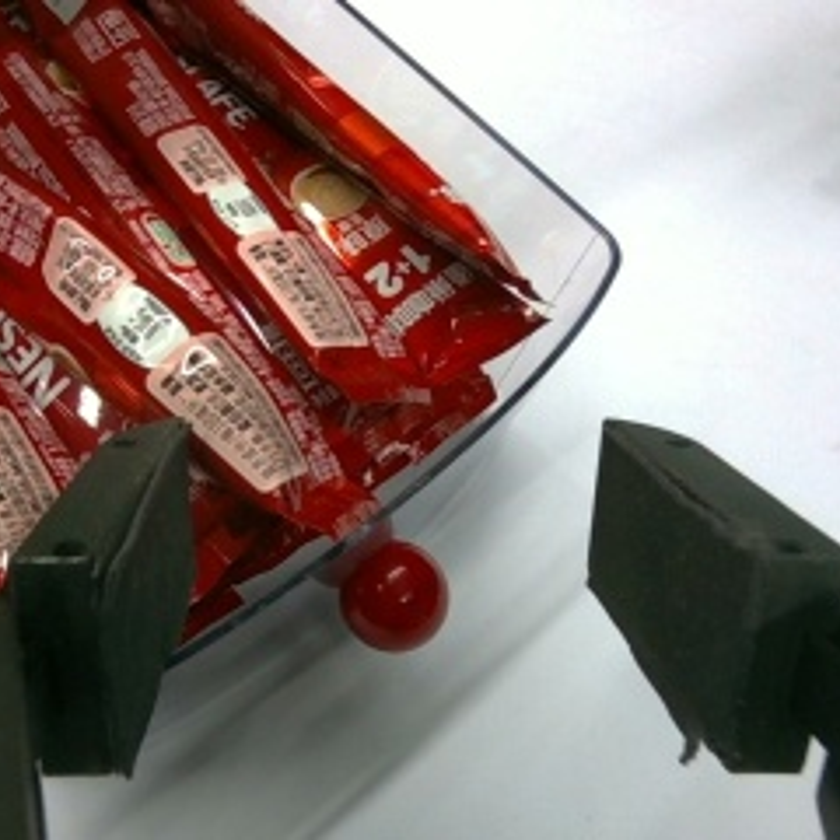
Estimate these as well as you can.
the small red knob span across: 1.7 cm
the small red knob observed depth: 11.5 cm
